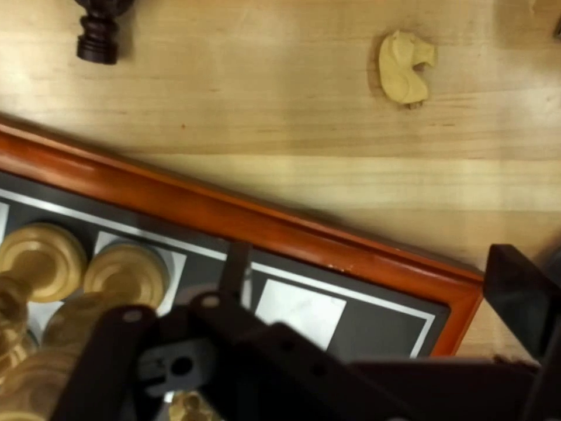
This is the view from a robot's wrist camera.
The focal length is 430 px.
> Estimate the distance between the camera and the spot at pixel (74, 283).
roughly 189 millimetres
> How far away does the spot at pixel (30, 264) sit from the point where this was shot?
roughly 178 millimetres
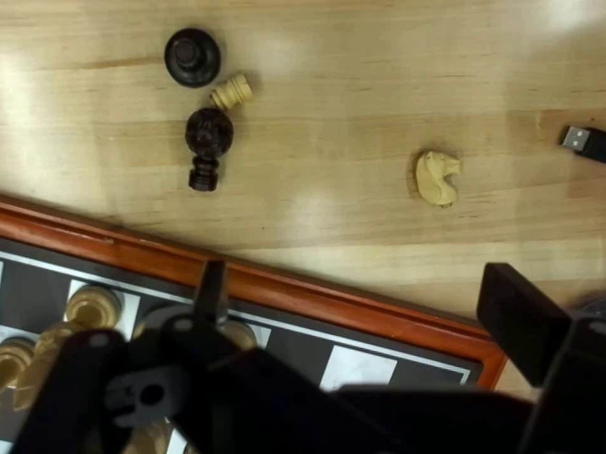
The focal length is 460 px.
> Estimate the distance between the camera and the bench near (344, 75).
roughly 262 millimetres
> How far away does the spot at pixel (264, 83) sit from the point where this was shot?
roughly 259 millimetres
